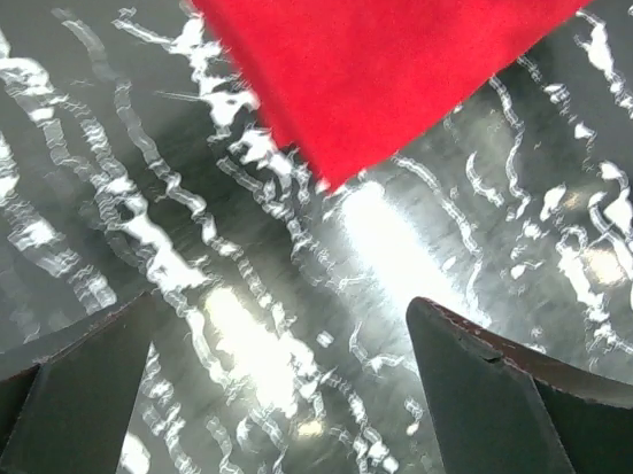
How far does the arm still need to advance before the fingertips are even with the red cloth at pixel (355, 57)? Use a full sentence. The approach depth from the fingertips to the red cloth at pixel (355, 57) is about 18.7 centimeters.
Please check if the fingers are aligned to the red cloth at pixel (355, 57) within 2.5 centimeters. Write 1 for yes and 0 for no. 0
